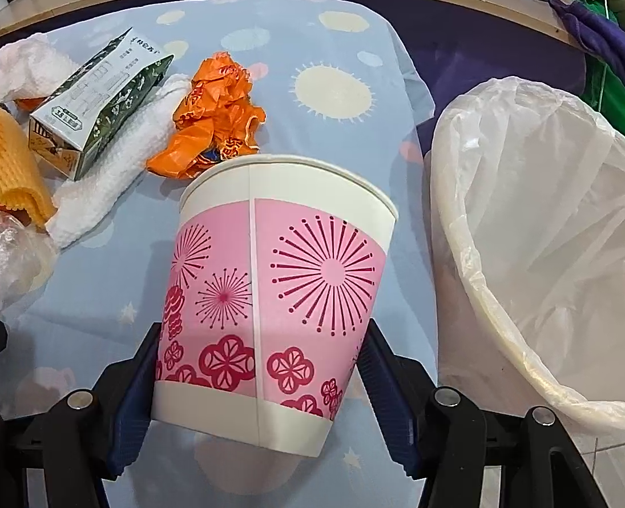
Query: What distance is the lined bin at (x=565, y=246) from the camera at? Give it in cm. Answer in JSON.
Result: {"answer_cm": 30.2}
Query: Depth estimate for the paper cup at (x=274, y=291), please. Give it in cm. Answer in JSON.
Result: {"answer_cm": 8.9}
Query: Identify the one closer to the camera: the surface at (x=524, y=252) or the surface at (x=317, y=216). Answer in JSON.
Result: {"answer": "surface at (x=317, y=216)"}
